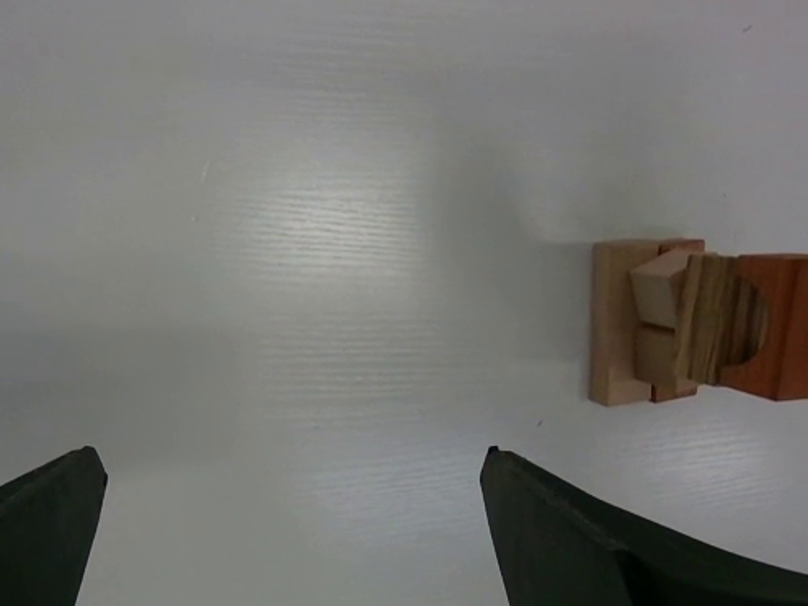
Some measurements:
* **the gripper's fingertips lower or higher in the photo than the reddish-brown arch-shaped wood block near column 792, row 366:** Lower.
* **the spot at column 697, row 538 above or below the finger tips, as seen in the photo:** Below.
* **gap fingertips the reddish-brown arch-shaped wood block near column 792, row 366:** 236 mm.
